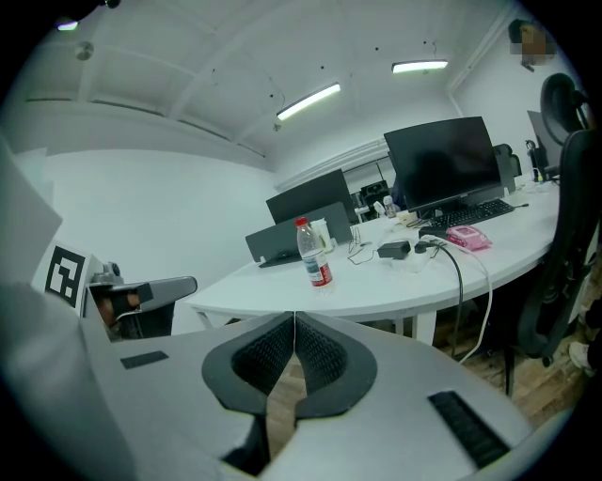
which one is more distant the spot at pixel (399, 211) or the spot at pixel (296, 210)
spot at pixel (399, 211)

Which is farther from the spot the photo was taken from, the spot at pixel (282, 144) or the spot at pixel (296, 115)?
spot at pixel (282, 144)

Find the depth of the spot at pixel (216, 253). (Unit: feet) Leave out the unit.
6

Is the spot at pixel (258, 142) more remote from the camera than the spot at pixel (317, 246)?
Yes.

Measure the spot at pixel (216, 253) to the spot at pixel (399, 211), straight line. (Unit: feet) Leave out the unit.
7

